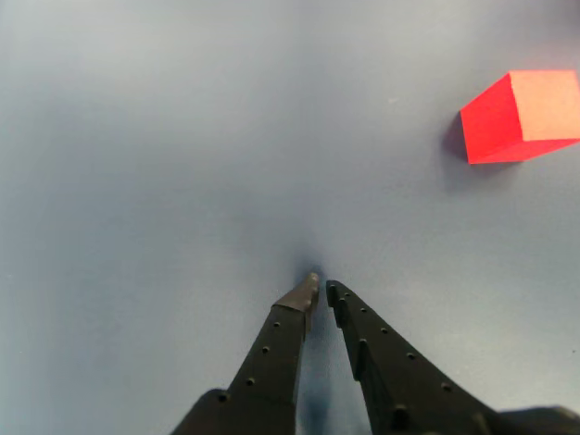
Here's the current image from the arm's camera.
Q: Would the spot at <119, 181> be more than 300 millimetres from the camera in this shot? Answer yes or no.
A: no
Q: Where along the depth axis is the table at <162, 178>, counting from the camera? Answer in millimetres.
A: 161 millimetres
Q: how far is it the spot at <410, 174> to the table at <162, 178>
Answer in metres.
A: 0.12 metres
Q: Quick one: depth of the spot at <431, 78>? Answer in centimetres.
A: 16 centimetres
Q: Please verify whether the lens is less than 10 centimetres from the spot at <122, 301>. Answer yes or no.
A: no
